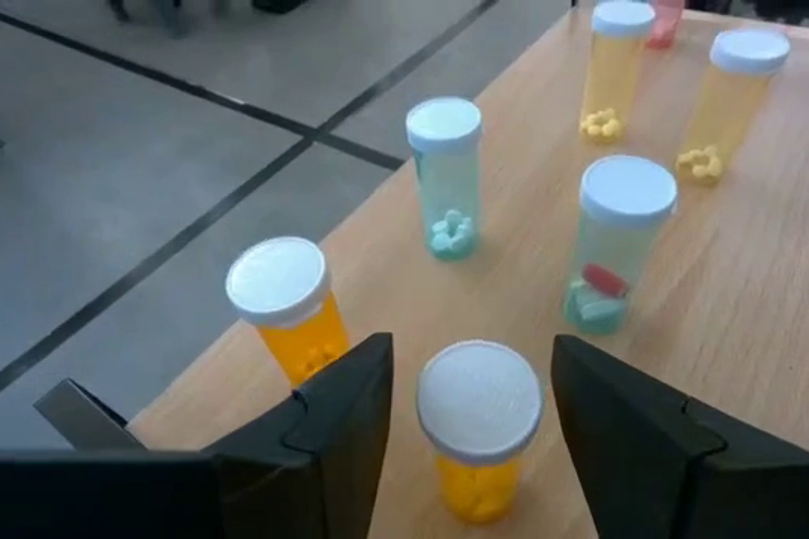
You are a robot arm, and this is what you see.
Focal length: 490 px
The straight-line distance between the gripper tips and the white cap at pixel (279, 277) is 5.6 cm.
The off-center distance of the yellow bottle at pixel (749, 50) from the gripper centerline is 10.9 cm right.
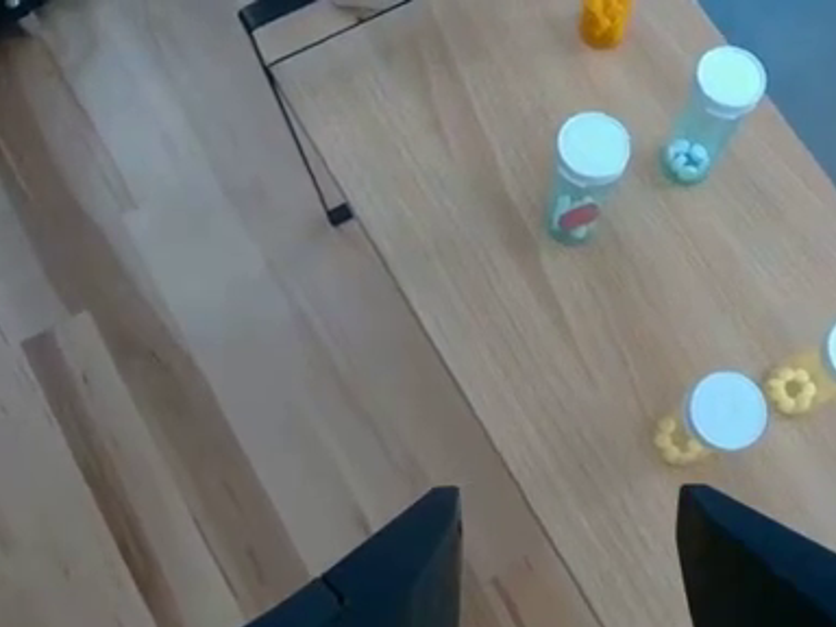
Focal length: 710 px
The straight-line distance between the gripper tips and the cap at pixel (726, 414) is 13.8 cm.
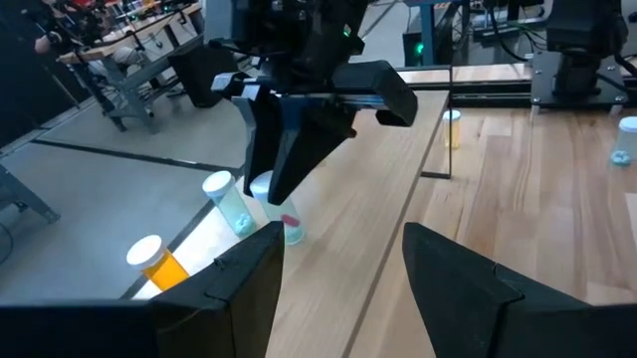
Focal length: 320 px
The straight-line distance between the gripper tips and the yellow bottle at pixel (151, 259) is 17.9 cm.
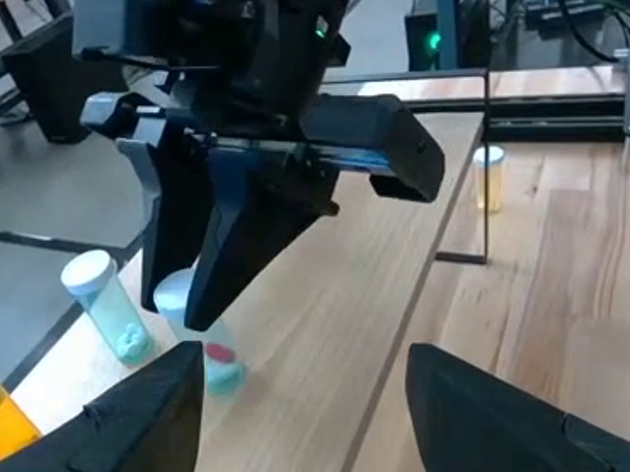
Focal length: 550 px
The straight-line distance between the gripper tips and the pale blue-green medicine bottle at pixel (89, 275) is 19.2 cm.
